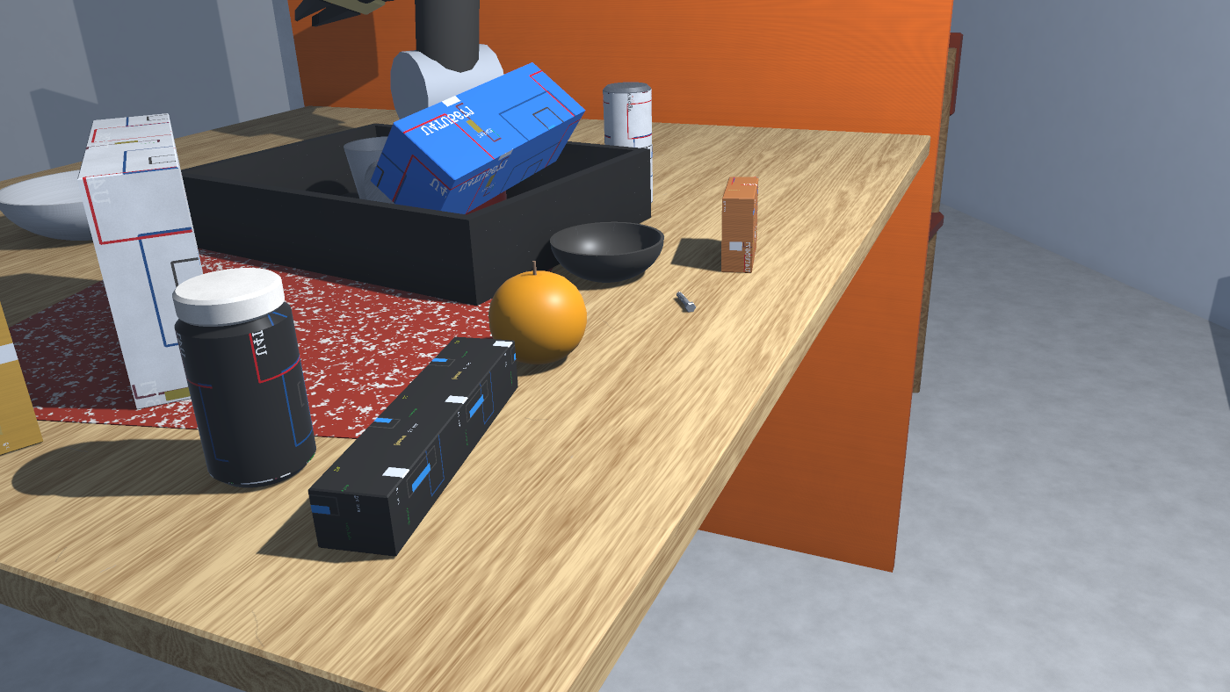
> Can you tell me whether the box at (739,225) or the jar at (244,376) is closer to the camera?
jar
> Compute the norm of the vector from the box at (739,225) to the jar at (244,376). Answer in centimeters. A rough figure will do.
47
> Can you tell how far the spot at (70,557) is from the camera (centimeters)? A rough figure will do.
49
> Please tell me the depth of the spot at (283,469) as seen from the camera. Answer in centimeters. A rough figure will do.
54
